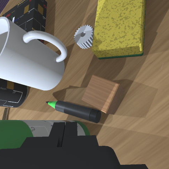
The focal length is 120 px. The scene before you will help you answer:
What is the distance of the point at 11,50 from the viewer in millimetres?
145

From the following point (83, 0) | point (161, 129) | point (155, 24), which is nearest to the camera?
point (161, 129)

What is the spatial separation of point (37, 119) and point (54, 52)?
0.13m

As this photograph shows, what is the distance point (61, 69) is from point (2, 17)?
11.4 centimetres

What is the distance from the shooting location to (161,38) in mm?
171

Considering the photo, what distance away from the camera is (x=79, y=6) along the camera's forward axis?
260 millimetres

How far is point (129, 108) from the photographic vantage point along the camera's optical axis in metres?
0.17

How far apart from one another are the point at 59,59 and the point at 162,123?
17.0 cm

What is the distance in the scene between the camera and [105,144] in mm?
170

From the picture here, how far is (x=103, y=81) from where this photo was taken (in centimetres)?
15.3

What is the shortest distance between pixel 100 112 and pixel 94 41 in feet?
0.33

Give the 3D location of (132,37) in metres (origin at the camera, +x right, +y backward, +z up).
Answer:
(0.059, -0.156, 0.057)

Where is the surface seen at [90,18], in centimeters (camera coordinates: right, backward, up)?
(1.1, -23.8, 12.6)

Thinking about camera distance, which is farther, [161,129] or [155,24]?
[155,24]

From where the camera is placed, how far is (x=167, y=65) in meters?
0.16

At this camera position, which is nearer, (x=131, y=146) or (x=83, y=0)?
(x=131, y=146)

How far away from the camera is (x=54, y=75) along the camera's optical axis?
0.709 ft
